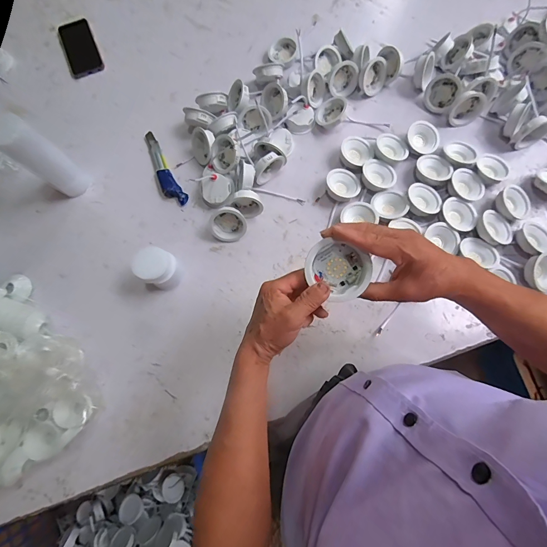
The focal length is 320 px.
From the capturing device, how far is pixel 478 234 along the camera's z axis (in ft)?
2.056

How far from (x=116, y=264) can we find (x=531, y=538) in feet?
2.228

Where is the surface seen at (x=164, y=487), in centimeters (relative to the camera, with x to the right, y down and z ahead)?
(-32.5, 63.8, 95.0)

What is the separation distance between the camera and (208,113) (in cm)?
67.3

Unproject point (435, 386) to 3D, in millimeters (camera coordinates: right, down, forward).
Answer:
(159, 111, 312)

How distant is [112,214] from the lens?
0.680 m

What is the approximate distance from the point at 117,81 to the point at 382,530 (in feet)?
3.168

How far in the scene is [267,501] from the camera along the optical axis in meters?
0.314

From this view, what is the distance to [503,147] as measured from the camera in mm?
702

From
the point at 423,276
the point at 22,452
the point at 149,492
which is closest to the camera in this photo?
the point at 423,276

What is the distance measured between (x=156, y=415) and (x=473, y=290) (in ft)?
1.756

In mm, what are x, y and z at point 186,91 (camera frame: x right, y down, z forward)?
(-210, -438, 765)

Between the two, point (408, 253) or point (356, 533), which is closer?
point (356, 533)

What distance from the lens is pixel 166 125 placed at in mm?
732

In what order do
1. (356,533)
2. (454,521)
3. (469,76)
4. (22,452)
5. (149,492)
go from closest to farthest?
(454,521) → (356,533) → (22,452) → (469,76) → (149,492)

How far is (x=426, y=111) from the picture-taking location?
28.78 inches

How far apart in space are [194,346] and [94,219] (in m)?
0.352

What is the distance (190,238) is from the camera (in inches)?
25.78

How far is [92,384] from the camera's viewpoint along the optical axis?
1.880 feet

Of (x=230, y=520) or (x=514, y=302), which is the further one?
(x=514, y=302)

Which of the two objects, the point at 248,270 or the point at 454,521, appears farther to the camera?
the point at 248,270

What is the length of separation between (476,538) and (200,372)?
1.592 ft

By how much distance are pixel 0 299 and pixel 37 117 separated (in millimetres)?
437
